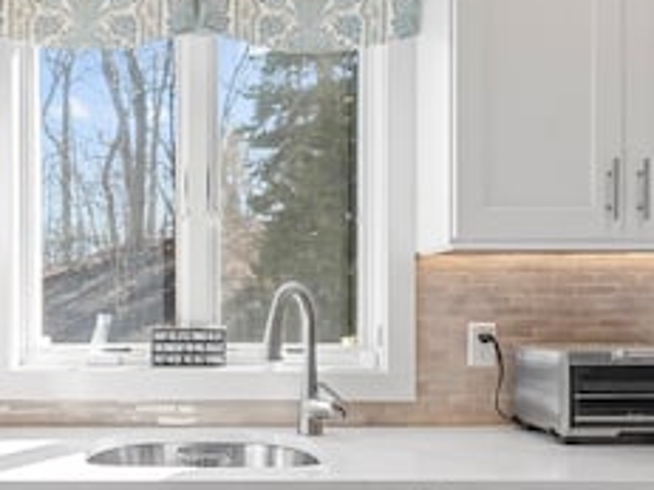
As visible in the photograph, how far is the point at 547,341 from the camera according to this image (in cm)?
291

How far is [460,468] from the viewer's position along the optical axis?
2.21 metres

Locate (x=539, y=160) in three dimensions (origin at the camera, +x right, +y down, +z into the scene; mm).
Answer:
(466, -187, 2552)

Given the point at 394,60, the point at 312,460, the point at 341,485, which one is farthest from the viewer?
the point at 394,60

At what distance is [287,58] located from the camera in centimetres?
296

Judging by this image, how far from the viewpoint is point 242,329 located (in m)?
2.92

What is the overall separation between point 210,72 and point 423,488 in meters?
1.33

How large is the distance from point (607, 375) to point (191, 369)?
997 millimetres

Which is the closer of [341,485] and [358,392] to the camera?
[341,485]

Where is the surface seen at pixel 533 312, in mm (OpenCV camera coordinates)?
(522, 177, 2911)

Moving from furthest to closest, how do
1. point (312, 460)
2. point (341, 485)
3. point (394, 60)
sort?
point (394, 60), point (312, 460), point (341, 485)

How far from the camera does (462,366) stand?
2.89 metres

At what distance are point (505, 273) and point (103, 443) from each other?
3.67 ft

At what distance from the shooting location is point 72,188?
2.89 m

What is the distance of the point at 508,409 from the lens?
288 cm

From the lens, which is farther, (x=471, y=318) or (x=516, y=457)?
(x=471, y=318)

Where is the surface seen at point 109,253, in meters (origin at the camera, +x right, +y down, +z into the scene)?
(-0.58, 0.02, 2.89)

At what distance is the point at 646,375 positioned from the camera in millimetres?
2580

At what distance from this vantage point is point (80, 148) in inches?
114

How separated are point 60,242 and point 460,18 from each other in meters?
1.17

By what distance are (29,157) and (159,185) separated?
13.9 inches

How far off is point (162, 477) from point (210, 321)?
2.82 feet
